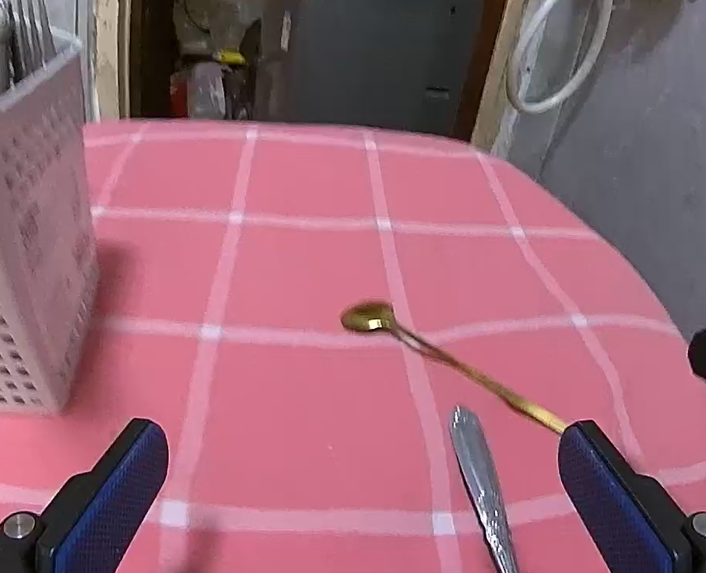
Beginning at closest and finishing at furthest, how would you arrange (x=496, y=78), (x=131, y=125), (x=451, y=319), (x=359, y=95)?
(x=451, y=319)
(x=131, y=125)
(x=496, y=78)
(x=359, y=95)

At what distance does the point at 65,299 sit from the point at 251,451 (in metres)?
0.108

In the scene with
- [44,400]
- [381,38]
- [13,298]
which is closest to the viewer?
[13,298]

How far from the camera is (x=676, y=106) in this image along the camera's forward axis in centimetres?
57.6

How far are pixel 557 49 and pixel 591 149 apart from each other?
19.9 cm

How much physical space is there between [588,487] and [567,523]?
106 mm

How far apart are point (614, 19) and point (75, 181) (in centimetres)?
86.6

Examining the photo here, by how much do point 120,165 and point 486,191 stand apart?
299 millimetres

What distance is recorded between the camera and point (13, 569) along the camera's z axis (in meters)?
0.051

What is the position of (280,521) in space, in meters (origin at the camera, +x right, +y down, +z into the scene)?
(-0.027, 0.086, 0.160)

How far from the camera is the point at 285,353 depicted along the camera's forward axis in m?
0.234

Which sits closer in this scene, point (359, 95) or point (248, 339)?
point (248, 339)

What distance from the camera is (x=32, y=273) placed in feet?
0.495

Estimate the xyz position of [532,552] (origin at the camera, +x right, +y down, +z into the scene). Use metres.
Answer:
(0.070, 0.105, 0.159)

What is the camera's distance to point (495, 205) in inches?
14.54

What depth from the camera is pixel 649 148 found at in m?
0.642

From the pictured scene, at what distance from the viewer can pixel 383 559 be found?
154 mm

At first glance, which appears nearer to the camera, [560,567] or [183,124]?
[560,567]

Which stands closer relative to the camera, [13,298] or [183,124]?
[13,298]

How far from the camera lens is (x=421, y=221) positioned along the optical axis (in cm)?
34.2

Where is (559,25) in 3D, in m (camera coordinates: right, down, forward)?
(0.369, -0.473, 0.714)

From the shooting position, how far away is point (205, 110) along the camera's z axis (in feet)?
5.069

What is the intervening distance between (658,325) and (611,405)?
10.1 cm
